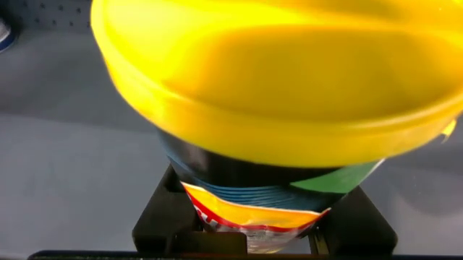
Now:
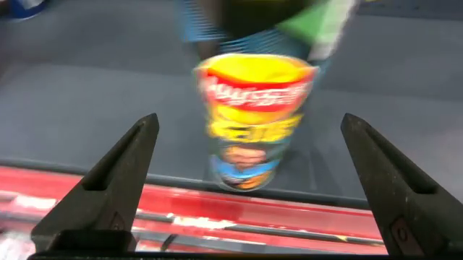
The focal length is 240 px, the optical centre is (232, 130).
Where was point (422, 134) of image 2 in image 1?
[428, 213]
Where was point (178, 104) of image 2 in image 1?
[159, 171]
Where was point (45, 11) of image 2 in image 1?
[11, 47]
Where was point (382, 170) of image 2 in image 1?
on the gripper
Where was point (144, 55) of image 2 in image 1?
[123, 107]
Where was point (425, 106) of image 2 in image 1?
[428, 176]
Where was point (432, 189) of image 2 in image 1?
on the gripper
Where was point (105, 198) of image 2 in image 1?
on the gripper
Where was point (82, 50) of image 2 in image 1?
[52, 99]
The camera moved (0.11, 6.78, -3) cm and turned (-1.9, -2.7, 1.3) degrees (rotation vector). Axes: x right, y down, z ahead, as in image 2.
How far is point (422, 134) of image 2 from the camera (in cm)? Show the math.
In image 1: (428, 213)
Lens distortion: small
Corrected for the turn = (428, 213) rotated by (1.9, 2.7, -1.3) degrees = (447, 203)
Shift in y = 203 - 134 = 69 px
Pixels from centre = 203 - 130 = 73 px
Depth = (focal length × move down - pixels from centre × move ahead) / shift = (240 × 6.78 - 73 × (-3)) / 69 = (1627.2 - (-219)) / 69 = 1846.2 / 69 = 26.8 cm
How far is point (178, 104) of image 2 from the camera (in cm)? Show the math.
In image 1: (159, 171)
Lens distortion: small
Corrected for the turn = (159, 171) rotated by (1.9, 2.7, -1.3) degrees = (172, 164)
Shift in y = 164 - 104 = 60 px
Pixels from centre = 164 - 130 = 34 px
Depth = (focal length × move down - pixels from centre × move ahead) / shift = (240 × 6.78 - 34 × (-3)) / 60 = (1627.2 - (-102)) / 60 = 1729.2 / 60 = 28.8 cm
